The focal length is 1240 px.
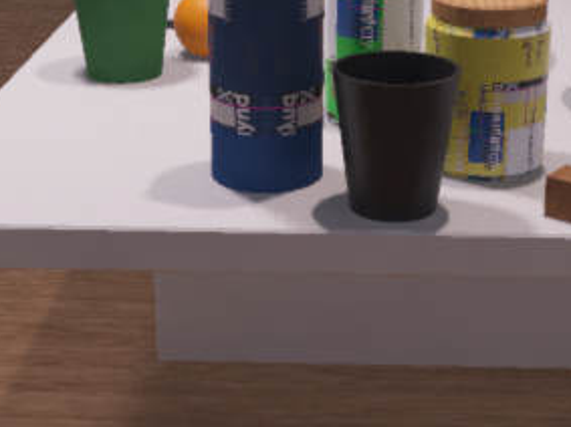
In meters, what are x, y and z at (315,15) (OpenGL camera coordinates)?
(0.019, 0.127, -0.785)

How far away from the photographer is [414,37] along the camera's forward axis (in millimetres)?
910

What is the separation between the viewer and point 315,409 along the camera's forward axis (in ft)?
6.052

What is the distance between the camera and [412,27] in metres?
0.905

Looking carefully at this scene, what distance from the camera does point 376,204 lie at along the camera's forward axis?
0.765m

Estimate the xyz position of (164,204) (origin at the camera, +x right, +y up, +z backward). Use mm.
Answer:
(-77, 6, -798)

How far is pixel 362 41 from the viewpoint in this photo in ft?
2.951

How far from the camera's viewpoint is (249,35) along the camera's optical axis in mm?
774

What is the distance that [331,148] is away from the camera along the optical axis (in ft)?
2.937

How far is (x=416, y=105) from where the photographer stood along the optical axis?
2.393ft

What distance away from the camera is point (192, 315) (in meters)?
1.950
